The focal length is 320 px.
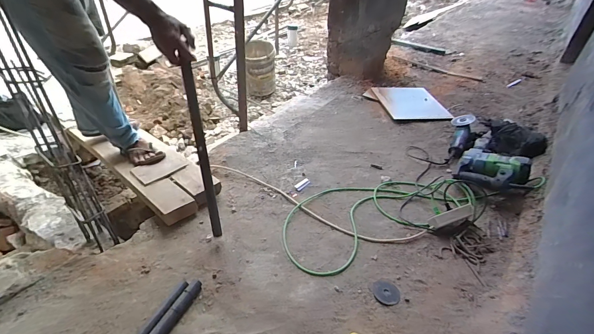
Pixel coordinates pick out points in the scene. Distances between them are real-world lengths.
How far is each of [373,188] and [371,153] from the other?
24.8cm

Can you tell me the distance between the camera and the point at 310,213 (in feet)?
3.751

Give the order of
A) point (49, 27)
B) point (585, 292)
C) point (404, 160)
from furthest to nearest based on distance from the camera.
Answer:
point (404, 160) > point (49, 27) > point (585, 292)

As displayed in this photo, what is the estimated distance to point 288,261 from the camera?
3.233 feet

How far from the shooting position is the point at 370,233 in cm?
109.6

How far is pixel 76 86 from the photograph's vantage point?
1096mm

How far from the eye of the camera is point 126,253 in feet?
3.223

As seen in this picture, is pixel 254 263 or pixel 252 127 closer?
pixel 254 263

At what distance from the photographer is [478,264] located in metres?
1.007

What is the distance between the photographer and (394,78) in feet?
6.800

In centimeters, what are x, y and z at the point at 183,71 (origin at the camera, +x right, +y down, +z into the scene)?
(-30.6, -25.8, 85.2)

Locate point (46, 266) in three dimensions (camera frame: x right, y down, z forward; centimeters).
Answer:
(-72.3, 28.8, 91.3)

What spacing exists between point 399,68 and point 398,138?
35.83 inches

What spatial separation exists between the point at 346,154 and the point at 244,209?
0.547 meters

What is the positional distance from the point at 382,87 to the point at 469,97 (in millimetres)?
529

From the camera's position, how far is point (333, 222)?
1.110 meters

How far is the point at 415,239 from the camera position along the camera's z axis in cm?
107.8

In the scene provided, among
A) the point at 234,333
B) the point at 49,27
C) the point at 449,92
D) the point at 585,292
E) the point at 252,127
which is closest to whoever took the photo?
the point at 585,292

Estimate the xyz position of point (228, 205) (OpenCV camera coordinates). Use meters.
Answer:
(-0.252, 0.143, 1.161)

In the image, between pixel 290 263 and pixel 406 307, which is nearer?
pixel 406 307

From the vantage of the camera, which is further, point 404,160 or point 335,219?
point 404,160

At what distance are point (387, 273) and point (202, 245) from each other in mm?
589

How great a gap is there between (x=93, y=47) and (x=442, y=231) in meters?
1.325
